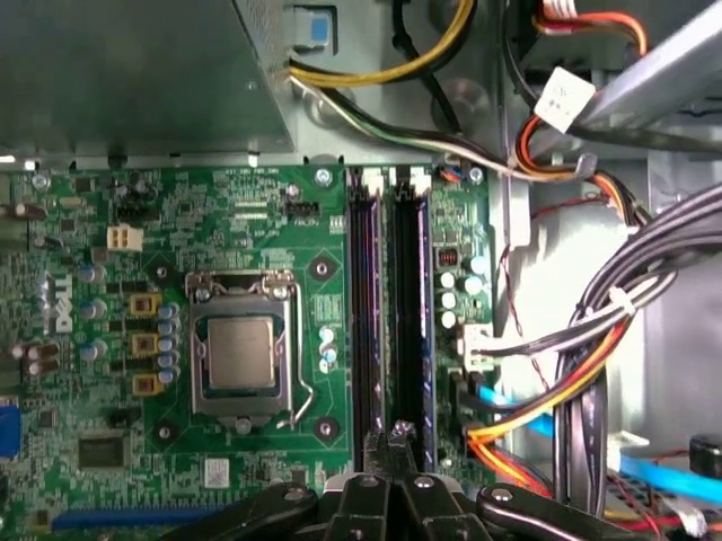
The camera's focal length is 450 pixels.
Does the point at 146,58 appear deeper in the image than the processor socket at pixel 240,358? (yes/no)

no

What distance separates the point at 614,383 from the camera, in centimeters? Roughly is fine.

The depth is 23 cm.

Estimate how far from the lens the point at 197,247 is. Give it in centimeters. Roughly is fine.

The camera is 21 cm from the point at 197,247.

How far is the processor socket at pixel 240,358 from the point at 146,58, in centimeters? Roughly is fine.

It comes to 13 cm.

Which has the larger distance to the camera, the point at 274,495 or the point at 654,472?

The farther one is the point at 654,472.

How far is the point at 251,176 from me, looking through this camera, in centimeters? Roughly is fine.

Roughly 21 cm from the viewpoint.

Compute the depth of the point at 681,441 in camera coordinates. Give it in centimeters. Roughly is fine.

The depth is 23 cm.

